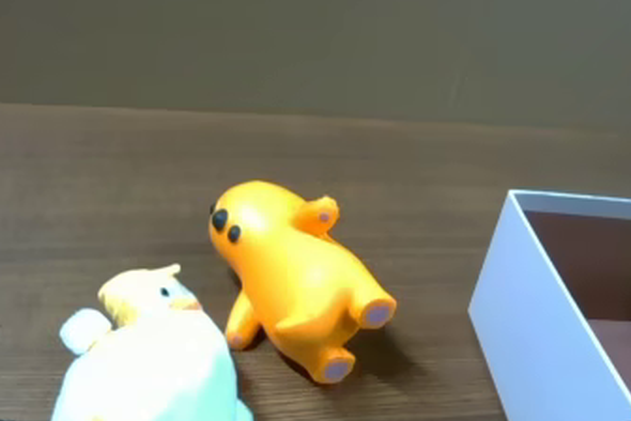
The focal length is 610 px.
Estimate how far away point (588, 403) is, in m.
0.241
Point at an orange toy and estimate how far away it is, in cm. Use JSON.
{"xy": [310, 297], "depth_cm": 30.6}
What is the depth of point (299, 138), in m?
0.582
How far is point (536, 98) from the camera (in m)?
0.657
